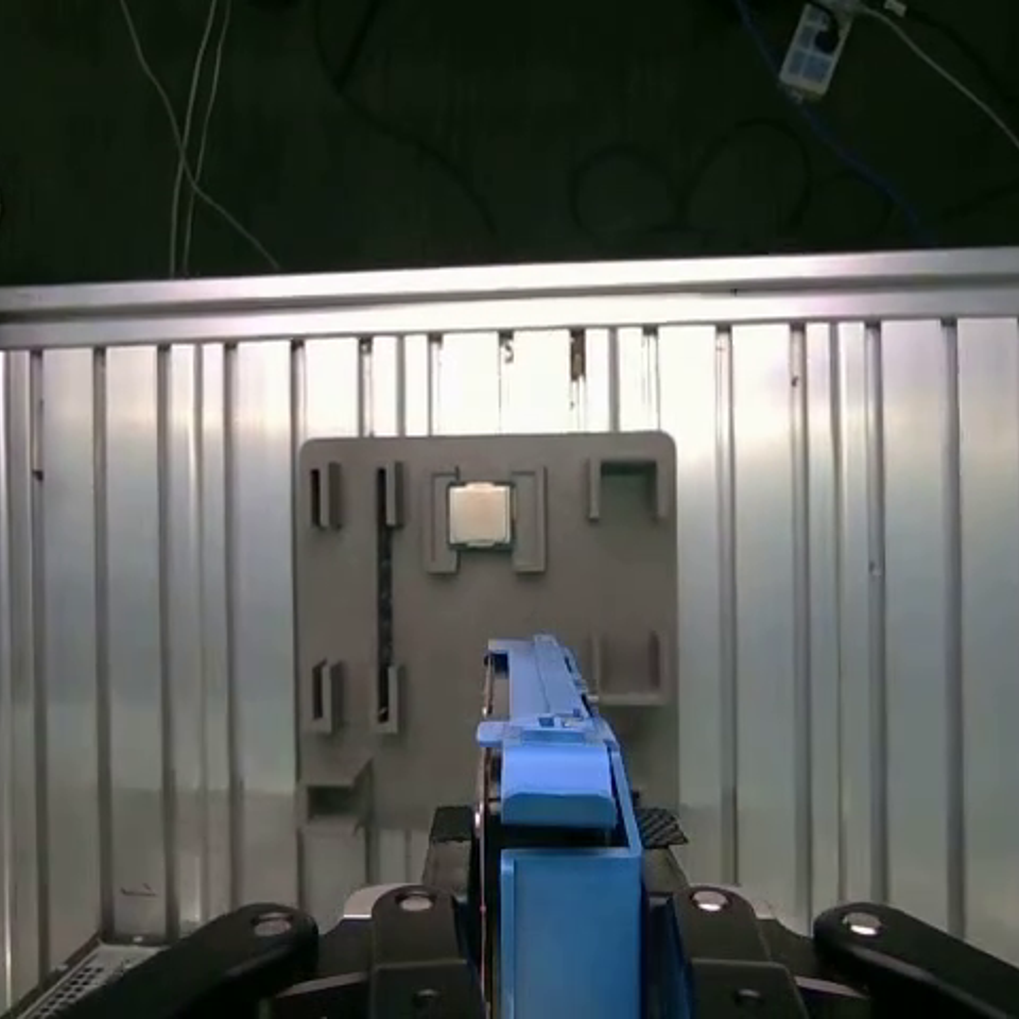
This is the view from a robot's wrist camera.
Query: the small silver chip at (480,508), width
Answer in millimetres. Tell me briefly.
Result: To fit around the small silver chip at (480,508), the fingers should spread 33 mm.
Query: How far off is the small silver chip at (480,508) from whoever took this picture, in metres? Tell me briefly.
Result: The camera sees the small silver chip at (480,508) at a depth of 0.450 m.
